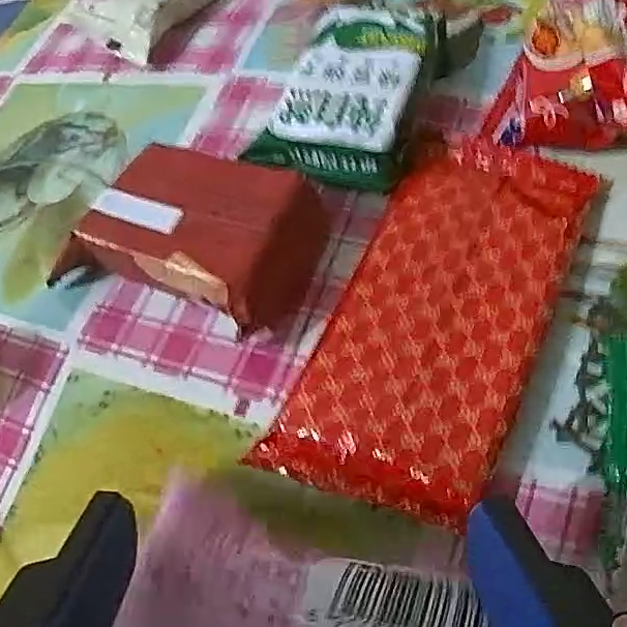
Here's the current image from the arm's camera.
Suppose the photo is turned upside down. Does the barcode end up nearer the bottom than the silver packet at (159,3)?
no
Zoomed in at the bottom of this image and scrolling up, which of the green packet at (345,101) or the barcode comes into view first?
the barcode
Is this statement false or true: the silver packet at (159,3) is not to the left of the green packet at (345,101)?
false
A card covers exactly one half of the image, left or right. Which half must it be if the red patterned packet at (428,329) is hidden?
right
